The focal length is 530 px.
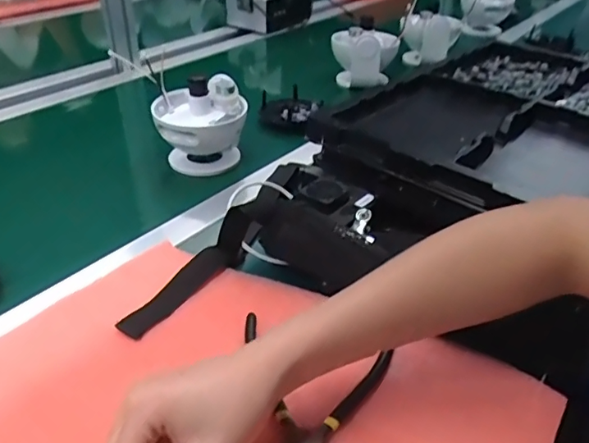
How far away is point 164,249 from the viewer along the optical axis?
52.6 cm

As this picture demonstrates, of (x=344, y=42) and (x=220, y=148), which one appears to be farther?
(x=344, y=42)

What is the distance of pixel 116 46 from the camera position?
97.4 centimetres

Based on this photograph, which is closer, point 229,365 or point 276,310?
point 229,365

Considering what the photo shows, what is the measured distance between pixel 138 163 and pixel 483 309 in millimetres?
892

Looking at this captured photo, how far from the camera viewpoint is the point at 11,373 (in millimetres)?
381

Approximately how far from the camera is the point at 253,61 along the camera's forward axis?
1322 mm

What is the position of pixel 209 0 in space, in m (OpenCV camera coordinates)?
(-0.250, -0.651, 1.564)

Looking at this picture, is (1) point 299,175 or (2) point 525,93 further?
(2) point 525,93

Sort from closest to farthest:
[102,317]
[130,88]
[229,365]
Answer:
[229,365] → [102,317] → [130,88]

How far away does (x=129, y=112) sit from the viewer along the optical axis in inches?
42.23

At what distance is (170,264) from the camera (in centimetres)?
49.3

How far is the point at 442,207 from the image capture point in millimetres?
548

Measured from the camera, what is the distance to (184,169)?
699 mm

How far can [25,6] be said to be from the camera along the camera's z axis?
135.9 centimetres

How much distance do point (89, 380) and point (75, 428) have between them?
4.0cm

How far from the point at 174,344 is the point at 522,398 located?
267mm

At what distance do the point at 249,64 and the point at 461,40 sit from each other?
588 millimetres

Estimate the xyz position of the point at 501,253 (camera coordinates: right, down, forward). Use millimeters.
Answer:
(130, 20, 334)

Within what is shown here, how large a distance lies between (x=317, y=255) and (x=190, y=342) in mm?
131

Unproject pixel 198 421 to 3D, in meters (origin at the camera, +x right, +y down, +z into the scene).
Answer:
(-0.053, 0.110, 0.291)

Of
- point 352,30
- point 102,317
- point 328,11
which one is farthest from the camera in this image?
point 328,11

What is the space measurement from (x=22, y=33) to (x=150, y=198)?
39.83 inches
